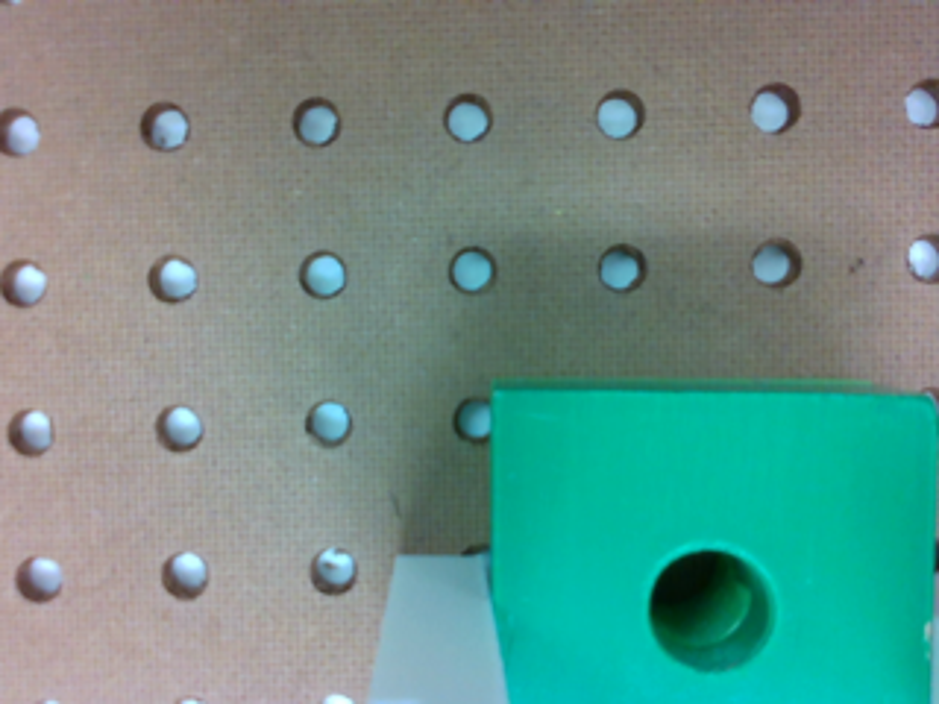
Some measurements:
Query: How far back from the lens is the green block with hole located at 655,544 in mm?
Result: 121 mm
